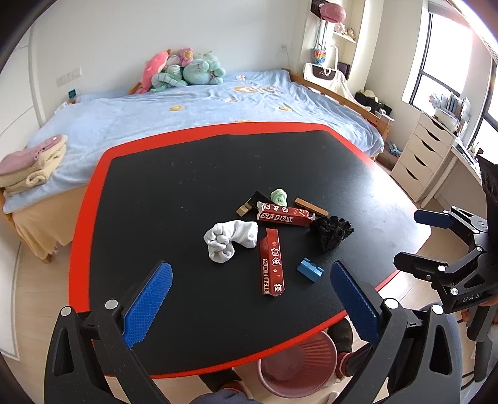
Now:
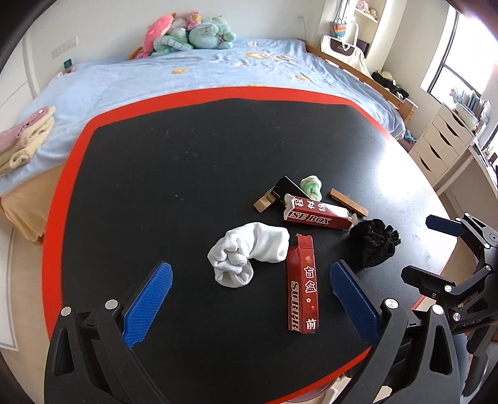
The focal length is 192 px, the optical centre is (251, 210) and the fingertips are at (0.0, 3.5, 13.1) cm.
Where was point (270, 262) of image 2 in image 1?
[247, 247]
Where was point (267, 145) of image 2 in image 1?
[248, 170]
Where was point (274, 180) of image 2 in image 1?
[251, 194]
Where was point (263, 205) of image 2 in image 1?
[242, 211]
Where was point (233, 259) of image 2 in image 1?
[220, 238]
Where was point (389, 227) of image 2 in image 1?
[341, 219]
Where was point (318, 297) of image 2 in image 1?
[283, 269]
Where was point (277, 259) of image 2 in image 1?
[249, 241]
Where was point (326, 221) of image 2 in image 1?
[290, 219]
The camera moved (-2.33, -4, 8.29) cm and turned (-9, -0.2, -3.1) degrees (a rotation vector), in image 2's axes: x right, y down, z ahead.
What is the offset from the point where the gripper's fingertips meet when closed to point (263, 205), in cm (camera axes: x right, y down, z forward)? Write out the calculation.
In image 1: (242, 211)
Lens distortion: small
With the camera's turn undone = (242, 211) rotated by (9, 0.2, 3.1) degrees = (243, 180)
Parallax in y = 180 - 205 = -25 px
Pixels from centre = 180 - 210 = -30 px
Depth = (focal length × move down - pixels from centre × move ahead) / parallax = (192 × (-4) - (-30) × 8.29) / (-25) = (-768 - (-248.7)) / (-25) = -519.3 / (-25) = 20.8 cm
Right of the camera = (x - centre x) × depth / focal length = (263 - 251) × 20.8 / 192 = 1.3 cm
Down from the camera = (y - centre y) × depth / focal length = (205 - 210) × 20.8 / 192 = -0.5 cm
Offset = (right, down, depth) - fingertips = (1.3, -0.5, 20.8) - (0.0, 3.5, 13.1) = (1.3, -4.0, 7.7) cm
Would closing now pinch that exact spot? no
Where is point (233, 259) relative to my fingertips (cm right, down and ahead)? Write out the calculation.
In image 1: (220, 238)
Lens distortion: small
With the camera's turn undone = (220, 238) rotated by (9, 0.2, 3.1) degrees = (220, 206)
Parallax in y = 206 - 259 = -53 px
Pixels from centre = 206 - 210 = -4 px
Depth = (focal length × move down - pixels from centre × move ahead) / parallax = (192 × (-4) - (-4) × 8.29) / (-53) = (-768 - (-33.16)) / (-53) = -734.84 / (-53) = 13.9 cm
Right of the camera = (x - centre x) × depth / focal length = (233 - 251) × 13.9 / 192 = -1.3 cm
Down from the camera = (y - centre y) × depth / focal length = (259 - 210) × 13.9 / 192 = 3.5 cm
Offset = (right, down, depth) - fingertips = (-1.3, 3.5, 13.9) - (0.0, 3.5, 13.1) = (-1.3, 0.0, 0.8) cm
Would closing now pinch that exact spot? maybe
